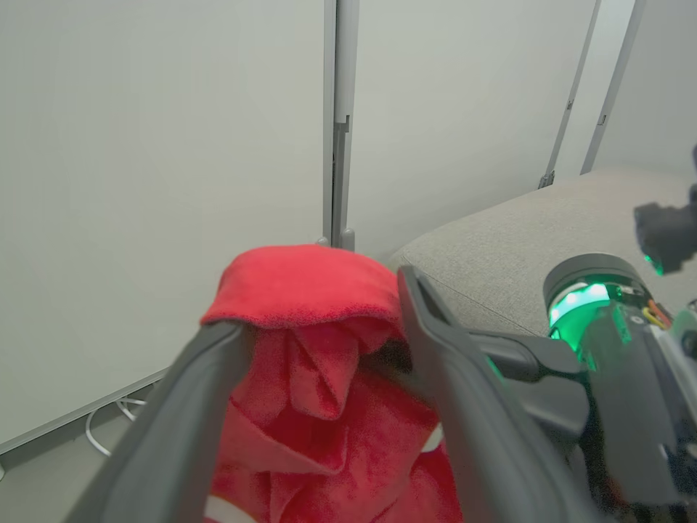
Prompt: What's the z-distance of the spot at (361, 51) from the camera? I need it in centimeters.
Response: The depth is 67.0 centimeters.

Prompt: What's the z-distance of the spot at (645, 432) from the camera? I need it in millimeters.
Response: Its depth is about 97 millimeters.

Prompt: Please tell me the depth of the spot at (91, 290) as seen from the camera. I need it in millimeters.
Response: It's 535 millimeters away.

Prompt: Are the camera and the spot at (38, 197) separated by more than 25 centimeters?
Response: yep

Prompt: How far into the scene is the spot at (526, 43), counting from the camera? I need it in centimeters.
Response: The spot at (526, 43) sits about 99.4 centimeters away.

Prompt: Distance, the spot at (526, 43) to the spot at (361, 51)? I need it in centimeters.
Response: 62.5 centimeters

